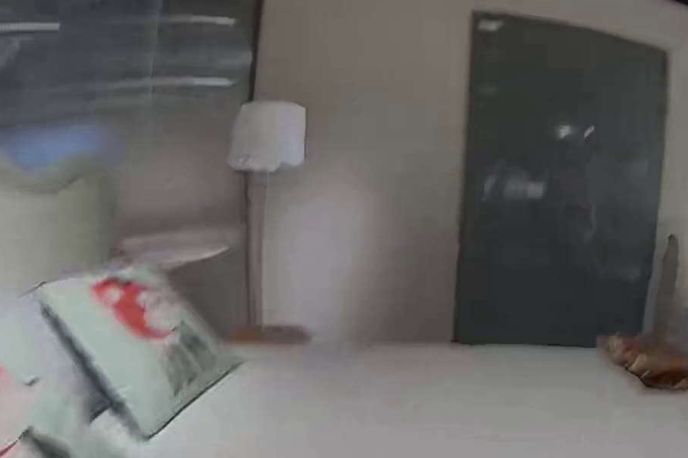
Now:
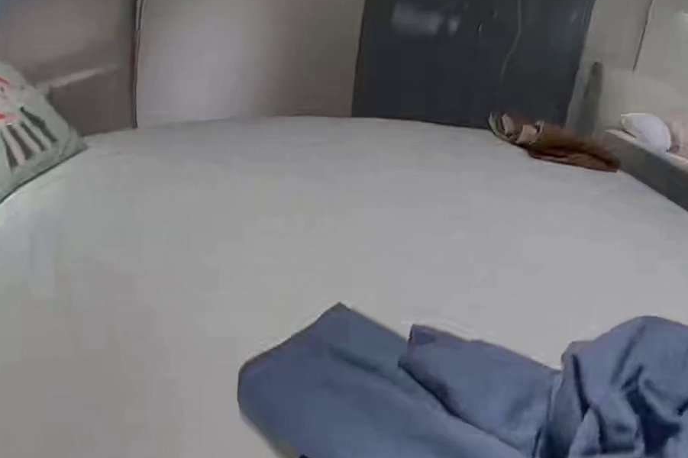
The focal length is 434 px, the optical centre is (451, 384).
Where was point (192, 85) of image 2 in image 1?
[305, 270]
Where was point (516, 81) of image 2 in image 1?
[601, 261]
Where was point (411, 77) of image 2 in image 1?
[507, 266]
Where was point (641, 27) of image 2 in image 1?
out of view
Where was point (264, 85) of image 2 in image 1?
[377, 276]
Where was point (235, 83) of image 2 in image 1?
[346, 272]
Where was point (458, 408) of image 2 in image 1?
out of view
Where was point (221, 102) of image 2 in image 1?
[333, 289]
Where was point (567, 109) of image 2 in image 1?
[648, 284]
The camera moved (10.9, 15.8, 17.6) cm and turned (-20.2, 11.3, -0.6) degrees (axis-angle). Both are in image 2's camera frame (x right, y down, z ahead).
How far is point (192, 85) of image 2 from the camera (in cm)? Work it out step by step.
In image 1: (305, 270)
Lens distortion: too large to triangulate
Depth ≈ 184.4 cm
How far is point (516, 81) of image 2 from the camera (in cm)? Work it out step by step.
In image 1: (601, 261)
Lens distortion: too large to triangulate
Depth ≈ 239.7 cm
